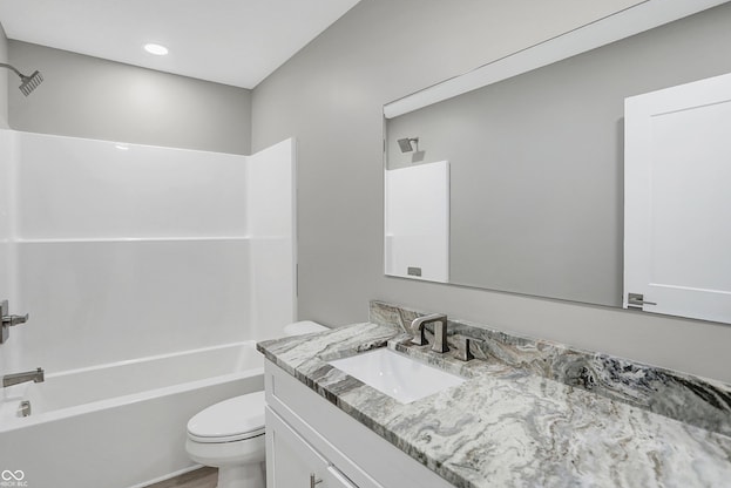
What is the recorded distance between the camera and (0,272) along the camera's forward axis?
199 cm

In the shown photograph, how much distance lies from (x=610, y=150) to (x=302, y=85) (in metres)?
1.94

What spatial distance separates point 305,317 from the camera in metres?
2.43

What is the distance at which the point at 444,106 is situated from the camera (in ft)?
5.05

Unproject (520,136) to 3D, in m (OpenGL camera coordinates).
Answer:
(0.53, 0.37, -1.28)

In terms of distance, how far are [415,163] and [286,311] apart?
1494mm

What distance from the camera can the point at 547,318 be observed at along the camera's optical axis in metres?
1.20

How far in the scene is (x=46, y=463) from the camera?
1752mm

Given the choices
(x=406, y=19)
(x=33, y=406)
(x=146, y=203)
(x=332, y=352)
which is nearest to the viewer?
(x=332, y=352)

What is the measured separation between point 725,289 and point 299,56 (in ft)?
7.98

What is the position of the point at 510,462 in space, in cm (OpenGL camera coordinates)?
(28, -42, -72)

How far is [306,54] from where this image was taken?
93.7 inches

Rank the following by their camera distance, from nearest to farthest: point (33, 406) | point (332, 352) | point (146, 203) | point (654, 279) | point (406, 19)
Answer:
1. point (654, 279)
2. point (332, 352)
3. point (406, 19)
4. point (33, 406)
5. point (146, 203)

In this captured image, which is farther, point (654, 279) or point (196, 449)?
point (196, 449)

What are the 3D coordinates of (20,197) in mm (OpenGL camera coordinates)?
(-2182, 293, -2368)

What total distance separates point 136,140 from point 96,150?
0.89ft

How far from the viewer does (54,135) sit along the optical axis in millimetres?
2471

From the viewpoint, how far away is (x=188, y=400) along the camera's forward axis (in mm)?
2100

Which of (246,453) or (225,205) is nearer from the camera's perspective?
(246,453)

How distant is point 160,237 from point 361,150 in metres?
1.83

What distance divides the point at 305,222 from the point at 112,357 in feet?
5.49

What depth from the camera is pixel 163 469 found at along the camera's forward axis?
205 centimetres
